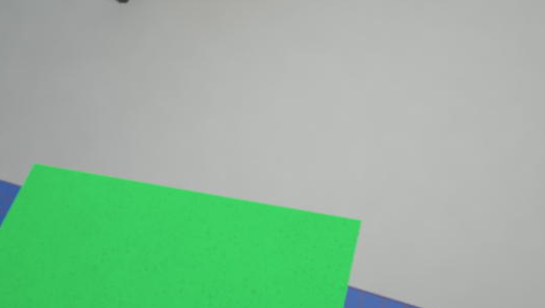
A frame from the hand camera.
Guess how far the surface at [147, 235] is from the lens.
Options: 0.617 m | 0.152 m | 0.243 m | 0.387 m
0.387 m
Guess how far the surface at [103, 115] is from the lens.
Options: 1.766 m | 2.947 m | 1.058 m
1.766 m
Guess how far the surface at [222, 191] is from the lens.
Options: 5.422 m | 1.367 m | 2.723 m
1.367 m
Guess how far the surface at [44, 279] is from the lens.
Options: 0.759 m | 0.410 m
0.410 m
Guess how far the surface at [199, 264] is from the lens.
Options: 0.751 m | 0.165 m | 1.601 m | 0.352 m
0.352 m
Guess how far the surface at [313, 192] is from the lens.
Options: 2.042 m | 1.235 m
1.235 m
Tell me the distance from the viewpoint to the surface at [145, 291].
Options: 0.361 m | 0.620 m | 1.064 m | 0.210 m
0.361 m
